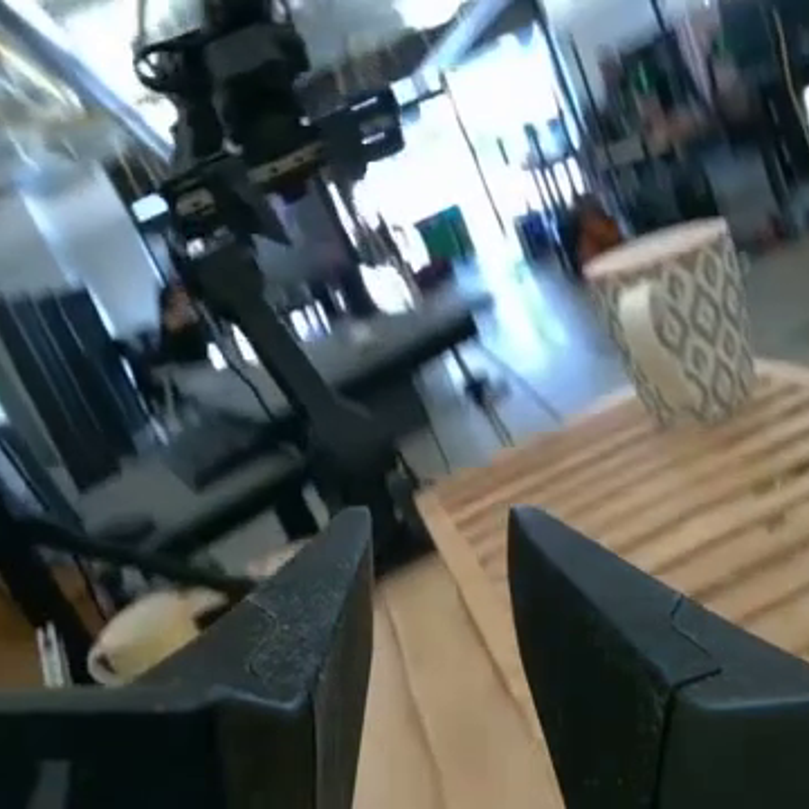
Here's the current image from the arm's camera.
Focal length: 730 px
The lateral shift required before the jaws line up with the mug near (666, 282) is 0.149 m right.
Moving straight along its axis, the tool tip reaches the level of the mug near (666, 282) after 0.306 m.
